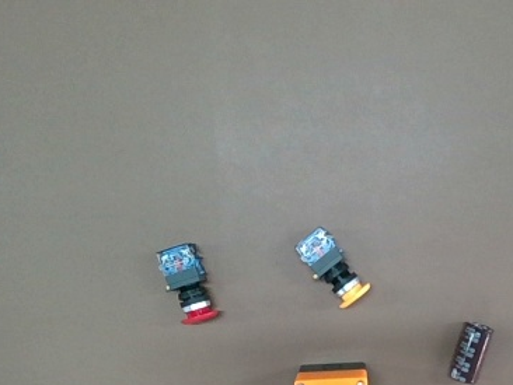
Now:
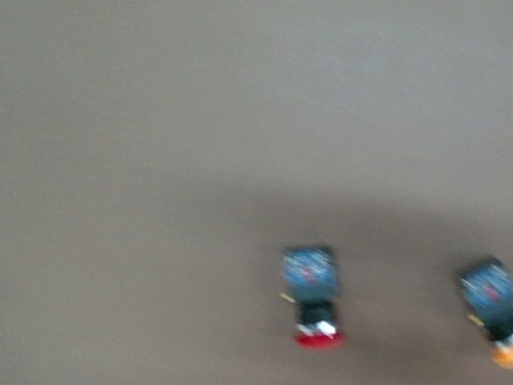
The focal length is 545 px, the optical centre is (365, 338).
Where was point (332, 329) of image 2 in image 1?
[205, 305]
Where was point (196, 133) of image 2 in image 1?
[78, 179]
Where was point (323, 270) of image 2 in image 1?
[187, 260]
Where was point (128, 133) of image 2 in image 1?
[27, 189]
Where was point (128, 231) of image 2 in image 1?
[38, 264]
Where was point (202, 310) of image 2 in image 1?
[107, 316]
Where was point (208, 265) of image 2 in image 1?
[104, 278]
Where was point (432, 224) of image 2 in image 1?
[267, 212]
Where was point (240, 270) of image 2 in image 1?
[130, 278]
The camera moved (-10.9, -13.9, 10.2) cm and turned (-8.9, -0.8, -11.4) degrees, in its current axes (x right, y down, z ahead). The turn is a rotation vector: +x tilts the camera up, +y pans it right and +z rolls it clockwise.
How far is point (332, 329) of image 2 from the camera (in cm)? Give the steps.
Match in image 1: (205, 305)
Lens distortion: small
With the camera's turn undone = (205, 305) rotated by (8.9, 0.8, 11.4) degrees = (228, 188)
Disparity in y = 188 - 329 = -141 px
Pixels from centre = 188 - 338 = -150 px
Depth = (focal length · move down - pixels from centre · move ahead) / disparity = (545 · (-13.9) - (-150) · 10.2) / (-141) = (-7575.5 - (-1530)) / (-141) = -6045.5 / (-141) = 42.9 cm
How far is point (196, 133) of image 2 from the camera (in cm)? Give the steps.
Match in image 1: (78, 179)
Lens distortion: small
With the camera's turn undone = (78, 179) rotated by (8.9, 0.8, 11.4) degrees = (116, 26)
Disparity in y = 26 - 133 = -107 px
Pixels from centre = 26 - 338 = -312 px
Depth = (focal length · move down - pixels from centre · move ahead) / disparity = (545 · (-13.9) - (-312) · 10.2) / (-107) = (-7575.5 - (-3182.4)) / (-107) = -4393.1 / (-107) = 41.1 cm
